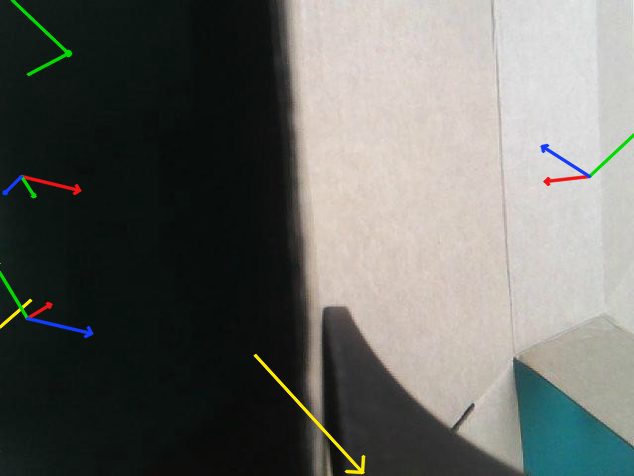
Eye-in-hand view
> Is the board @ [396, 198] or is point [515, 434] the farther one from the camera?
Point [515, 434], by depth.
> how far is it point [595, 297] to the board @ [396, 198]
Best guess: 27 centimetres.
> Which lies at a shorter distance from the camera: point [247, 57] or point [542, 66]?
I'd say point [247, 57].
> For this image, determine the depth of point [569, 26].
Its depth is about 33 centimetres.
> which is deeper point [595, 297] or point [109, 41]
That's point [595, 297].
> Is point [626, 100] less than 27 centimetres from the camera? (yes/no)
no
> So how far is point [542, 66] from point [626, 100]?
That's roughly 15 centimetres.
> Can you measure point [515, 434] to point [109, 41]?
Roughly 33 centimetres in a straight line.
